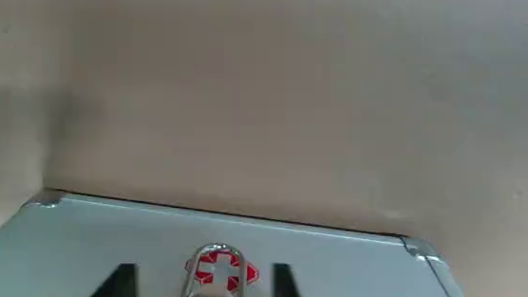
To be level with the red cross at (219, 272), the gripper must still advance 12 millimetres.
